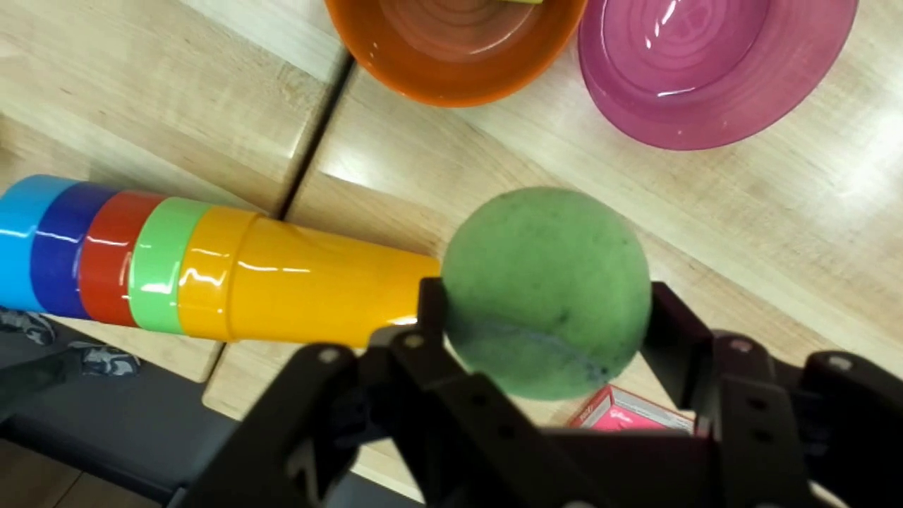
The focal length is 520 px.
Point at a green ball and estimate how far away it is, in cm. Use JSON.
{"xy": [547, 279], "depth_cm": 12.6}
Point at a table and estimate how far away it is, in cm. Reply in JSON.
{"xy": [798, 219], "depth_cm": 32.7}
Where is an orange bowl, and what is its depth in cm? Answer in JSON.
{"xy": [459, 77], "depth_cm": 26.8}
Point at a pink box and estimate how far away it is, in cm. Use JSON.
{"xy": [628, 418], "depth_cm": 39.4}
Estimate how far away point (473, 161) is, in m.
0.330
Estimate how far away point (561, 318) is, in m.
0.126
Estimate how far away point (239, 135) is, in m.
0.340
